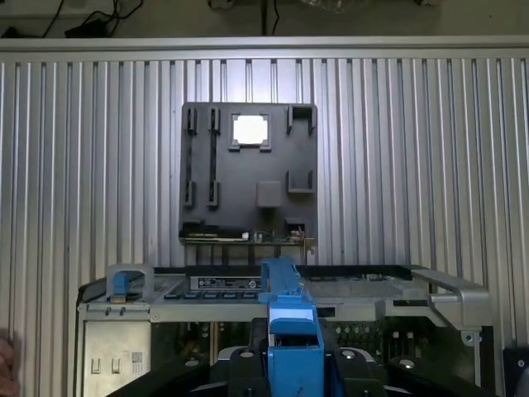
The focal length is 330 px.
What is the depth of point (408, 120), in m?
0.50
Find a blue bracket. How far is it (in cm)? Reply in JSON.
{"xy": [294, 365], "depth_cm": 11.4}
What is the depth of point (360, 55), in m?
0.51
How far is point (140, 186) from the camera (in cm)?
49.2
